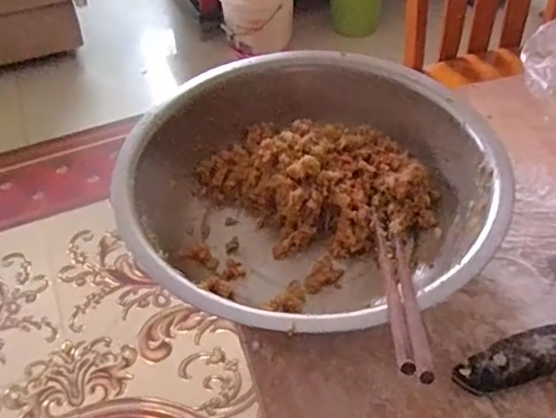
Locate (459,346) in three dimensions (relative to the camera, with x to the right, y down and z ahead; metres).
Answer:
(0.127, 0.096, 0.400)

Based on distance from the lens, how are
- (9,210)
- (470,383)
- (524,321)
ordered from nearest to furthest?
(470,383) → (524,321) → (9,210)

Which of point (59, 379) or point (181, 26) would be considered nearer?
point (59, 379)

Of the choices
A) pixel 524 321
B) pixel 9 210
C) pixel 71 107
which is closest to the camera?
pixel 524 321

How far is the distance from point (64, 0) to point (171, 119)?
1769mm

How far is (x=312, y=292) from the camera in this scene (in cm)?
42.9

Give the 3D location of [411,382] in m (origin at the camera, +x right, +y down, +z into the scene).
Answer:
(0.089, 0.116, 0.381)

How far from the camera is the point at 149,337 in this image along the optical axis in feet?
4.120

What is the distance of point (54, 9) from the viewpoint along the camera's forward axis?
6.568ft

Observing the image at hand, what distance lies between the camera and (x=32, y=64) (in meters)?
2.015

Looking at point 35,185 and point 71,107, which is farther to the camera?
point 71,107

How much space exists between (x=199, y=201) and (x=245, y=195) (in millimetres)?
41

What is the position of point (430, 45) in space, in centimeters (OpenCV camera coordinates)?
(32.5, -34.8, 121.5)

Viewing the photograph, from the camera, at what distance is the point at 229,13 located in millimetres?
1910

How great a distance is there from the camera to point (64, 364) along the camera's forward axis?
123.3cm

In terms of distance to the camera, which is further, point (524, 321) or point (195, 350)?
point (195, 350)

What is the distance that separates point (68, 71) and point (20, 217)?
712 millimetres

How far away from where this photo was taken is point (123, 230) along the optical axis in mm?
383

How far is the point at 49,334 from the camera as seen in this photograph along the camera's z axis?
1297 mm

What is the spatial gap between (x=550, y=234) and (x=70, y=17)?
1924 mm

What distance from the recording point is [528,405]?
0.372m

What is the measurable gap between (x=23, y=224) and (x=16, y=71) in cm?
77.2

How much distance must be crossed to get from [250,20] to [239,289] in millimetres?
1572
